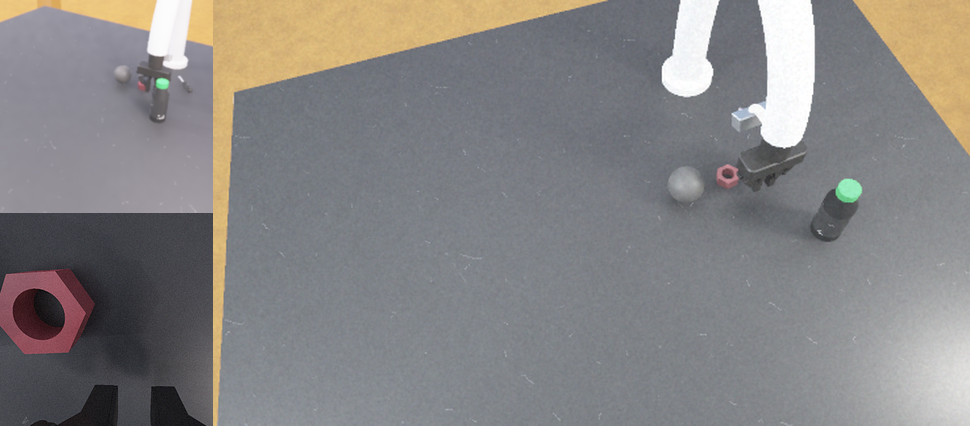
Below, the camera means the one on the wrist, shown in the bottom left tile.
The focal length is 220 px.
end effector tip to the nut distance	59 mm
